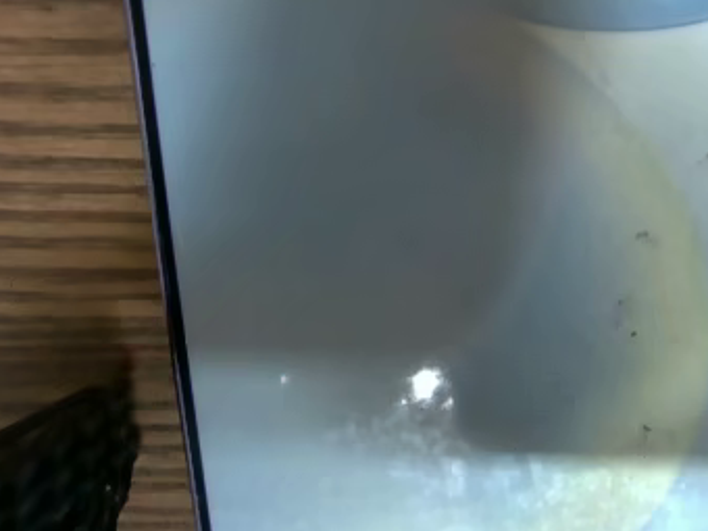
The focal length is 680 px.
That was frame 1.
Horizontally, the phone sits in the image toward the right.
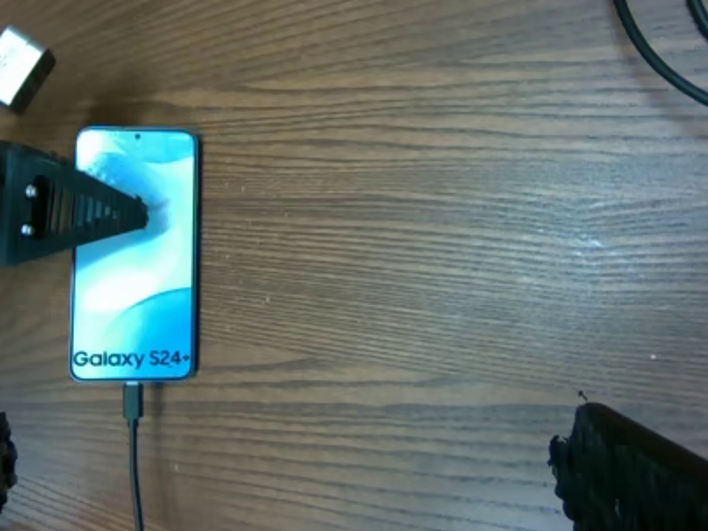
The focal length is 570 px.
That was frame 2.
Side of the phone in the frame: left.
